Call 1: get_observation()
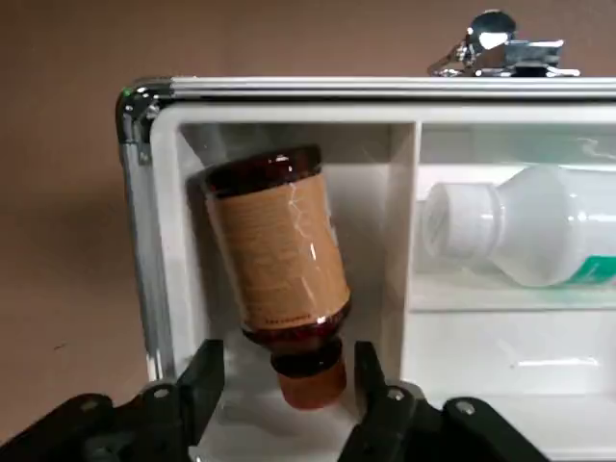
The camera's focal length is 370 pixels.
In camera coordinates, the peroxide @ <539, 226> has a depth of twelve centimetres.
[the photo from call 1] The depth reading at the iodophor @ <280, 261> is twelve centimetres.
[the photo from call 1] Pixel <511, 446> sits eight centimetres from the camera.
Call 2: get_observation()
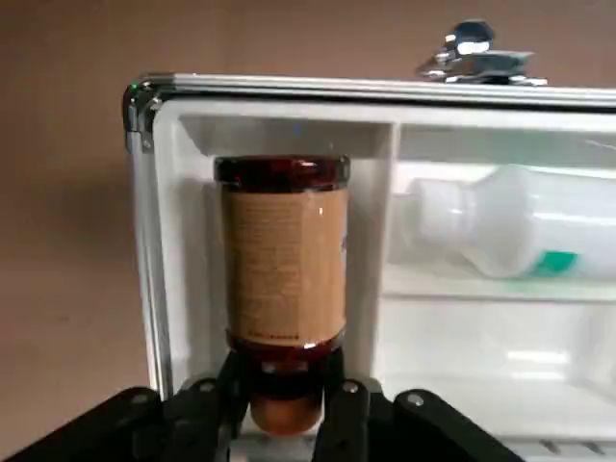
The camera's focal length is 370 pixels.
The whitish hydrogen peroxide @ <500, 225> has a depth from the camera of fourteen centimetres.
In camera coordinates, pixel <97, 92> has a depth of twenty-three centimetres.
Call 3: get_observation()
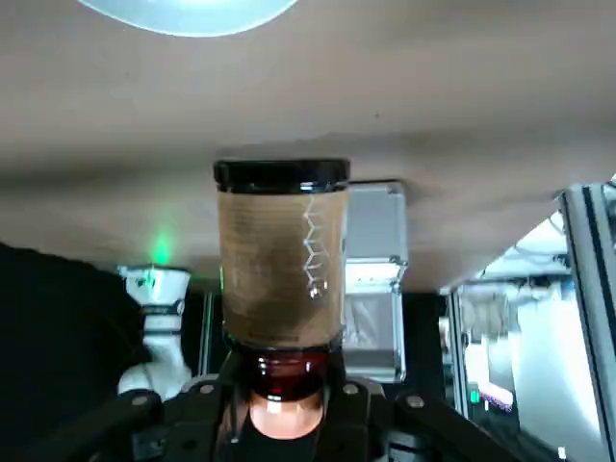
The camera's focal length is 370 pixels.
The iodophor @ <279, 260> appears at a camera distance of eleven centimetres.
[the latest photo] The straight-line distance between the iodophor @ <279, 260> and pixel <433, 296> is one hundred sixty-eight centimetres.
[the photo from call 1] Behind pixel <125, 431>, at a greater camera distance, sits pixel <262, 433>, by eight centimetres.
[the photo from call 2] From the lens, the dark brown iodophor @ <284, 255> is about eleven centimetres away.
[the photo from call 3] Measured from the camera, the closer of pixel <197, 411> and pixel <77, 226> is pixel <197, 411>.
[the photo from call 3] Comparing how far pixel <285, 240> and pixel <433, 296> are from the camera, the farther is pixel <433, 296>.
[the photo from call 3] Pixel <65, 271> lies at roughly one hundred three centimetres from the camera.
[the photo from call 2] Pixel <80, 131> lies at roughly twenty-four centimetres from the camera.
